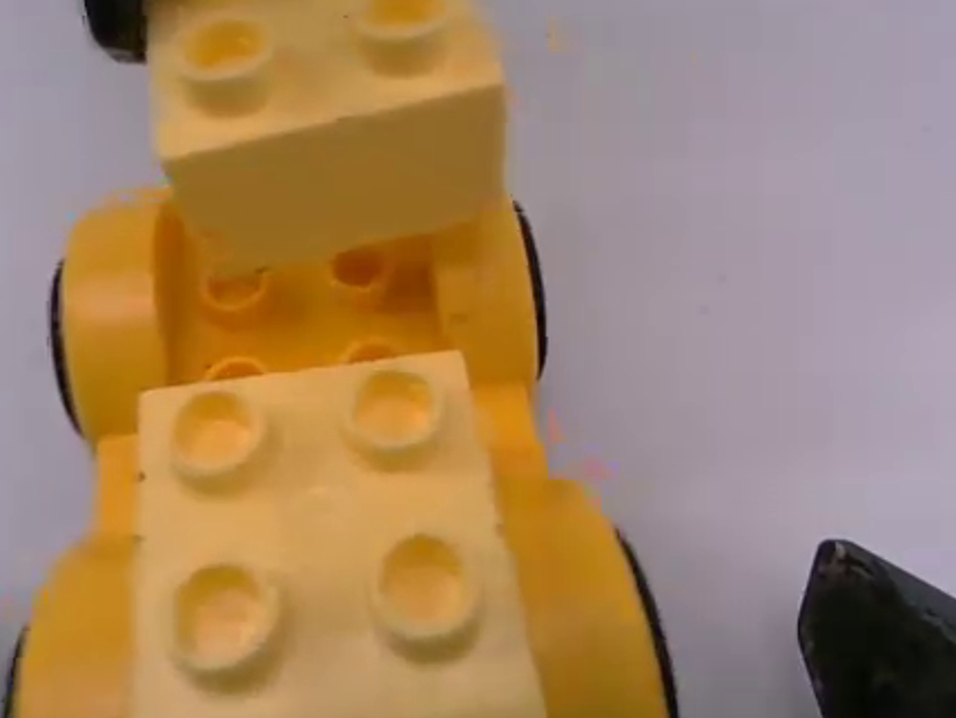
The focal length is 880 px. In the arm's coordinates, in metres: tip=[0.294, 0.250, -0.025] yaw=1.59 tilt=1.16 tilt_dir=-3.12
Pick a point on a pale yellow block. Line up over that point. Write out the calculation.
Pale yellow block: at (353, 665)
Going straight down, the gripper lands at: (379, 596)
Offset right in the picture ≈ -0.001 m
Offset up in the picture ≈ -0.014 m
Picture right, in the arm's axes = (cos(yaw), sin(yaw)) = (cos(1.59), sin(1.59)) = (-0.019, 1.000)
Picture up, in the arm's axes = (-sin(yaw), cos(yaw)) = (-1.000, -0.019)
Move = offset right × picture right + offset up × picture up = -0.001 × (-0.019, 1.000) + (-0.014) × (-1.000, -0.019) = (0.014, -0.001) m
Target = tip + move = (0.294, 0.250) + (0.014, -0.001) = (0.308, 0.249) m
Distance to move = √(0.014² + (-0.001)²) = 0.014 m
Already lined up (within 0.02 m)? 0.014 < 0.02, so yes
